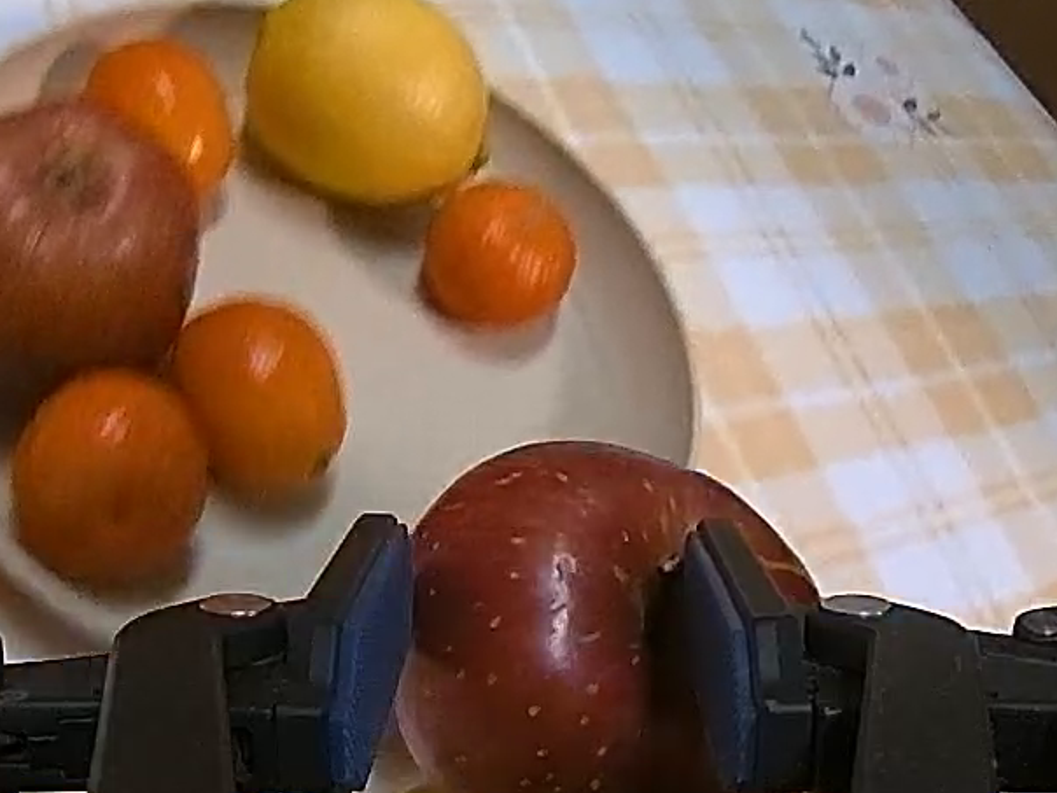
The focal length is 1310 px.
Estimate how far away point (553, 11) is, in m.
0.45
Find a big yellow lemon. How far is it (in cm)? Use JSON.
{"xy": [368, 102], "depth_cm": 31.6}
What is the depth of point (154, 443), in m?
0.24
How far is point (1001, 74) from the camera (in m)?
0.57
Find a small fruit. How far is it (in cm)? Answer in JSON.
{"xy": [261, 378], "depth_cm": 25.9}
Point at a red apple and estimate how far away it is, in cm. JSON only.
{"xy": [552, 718], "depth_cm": 14.3}
